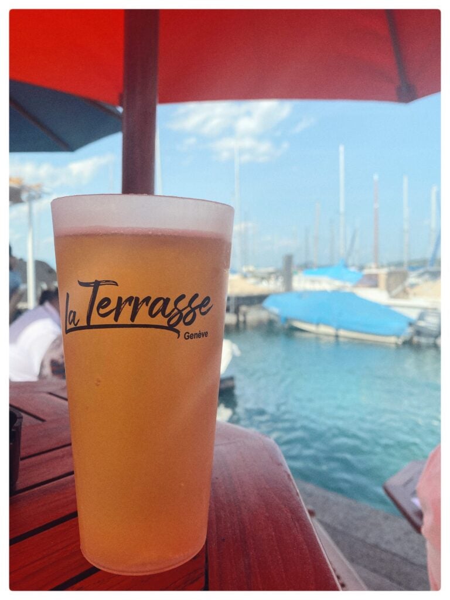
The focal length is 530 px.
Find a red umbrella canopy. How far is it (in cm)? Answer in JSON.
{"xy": [225, 57], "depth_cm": 217.4}
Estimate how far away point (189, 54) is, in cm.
218.2
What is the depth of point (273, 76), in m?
2.256
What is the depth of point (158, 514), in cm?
87.8
